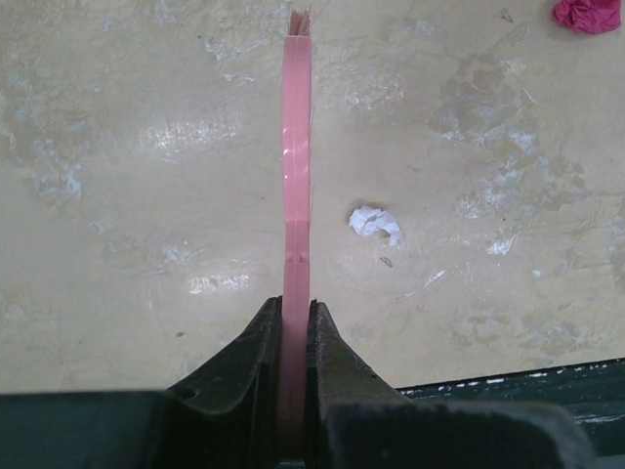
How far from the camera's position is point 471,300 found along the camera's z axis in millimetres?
416

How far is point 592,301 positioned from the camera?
41.7 cm

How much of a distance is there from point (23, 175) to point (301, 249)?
0.361 meters

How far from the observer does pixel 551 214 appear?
0.395 meters

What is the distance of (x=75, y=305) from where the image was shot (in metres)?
0.416

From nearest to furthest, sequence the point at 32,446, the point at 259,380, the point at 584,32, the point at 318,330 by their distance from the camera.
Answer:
the point at 32,446, the point at 259,380, the point at 318,330, the point at 584,32

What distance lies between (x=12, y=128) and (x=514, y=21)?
0.450m

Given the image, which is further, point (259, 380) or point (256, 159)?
point (256, 159)

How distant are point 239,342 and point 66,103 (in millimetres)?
362

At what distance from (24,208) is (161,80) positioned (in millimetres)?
178

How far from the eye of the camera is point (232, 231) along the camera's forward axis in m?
0.398

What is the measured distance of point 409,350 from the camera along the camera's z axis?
0.429 metres

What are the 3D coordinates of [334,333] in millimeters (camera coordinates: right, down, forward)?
(6, 26, 110)

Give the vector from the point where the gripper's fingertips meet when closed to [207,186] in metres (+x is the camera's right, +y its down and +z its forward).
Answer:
(-0.091, -0.070, 0.240)

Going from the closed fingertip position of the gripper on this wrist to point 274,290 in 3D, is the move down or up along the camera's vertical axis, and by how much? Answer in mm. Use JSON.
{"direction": "down", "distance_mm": 30}

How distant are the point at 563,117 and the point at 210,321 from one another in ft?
1.263

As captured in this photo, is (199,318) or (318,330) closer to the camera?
(318,330)

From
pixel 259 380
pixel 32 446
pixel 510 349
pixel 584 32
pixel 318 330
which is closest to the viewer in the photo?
pixel 32 446

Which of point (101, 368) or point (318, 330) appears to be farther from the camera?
point (101, 368)

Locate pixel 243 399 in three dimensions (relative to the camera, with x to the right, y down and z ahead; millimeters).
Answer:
(-11, 27, 68)

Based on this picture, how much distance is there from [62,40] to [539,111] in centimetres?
42.1

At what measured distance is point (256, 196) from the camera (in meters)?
0.391

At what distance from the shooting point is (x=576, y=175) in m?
0.387

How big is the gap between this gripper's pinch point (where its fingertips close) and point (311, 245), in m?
0.254

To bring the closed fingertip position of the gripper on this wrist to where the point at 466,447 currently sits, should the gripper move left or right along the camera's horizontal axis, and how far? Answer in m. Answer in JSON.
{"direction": "right", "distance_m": 0.017}

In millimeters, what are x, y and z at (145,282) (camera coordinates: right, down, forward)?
(-162, 47, 410)

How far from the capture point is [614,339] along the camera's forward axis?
42.7cm
